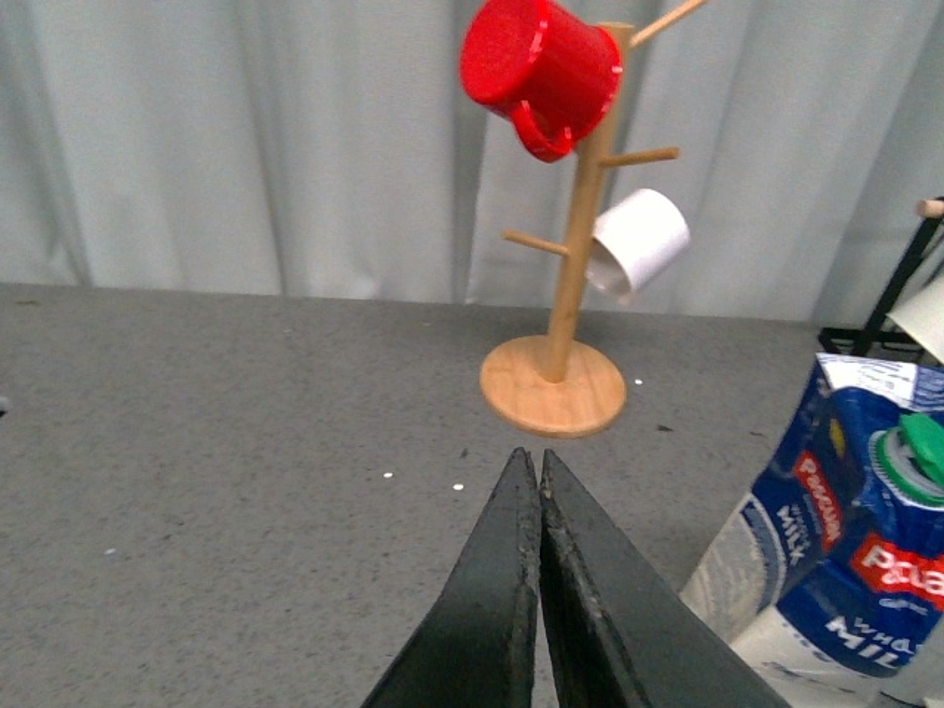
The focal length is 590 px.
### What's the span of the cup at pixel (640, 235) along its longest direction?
close to 9.0 centimeters

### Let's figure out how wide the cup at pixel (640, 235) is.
Around 6.2 centimeters across.

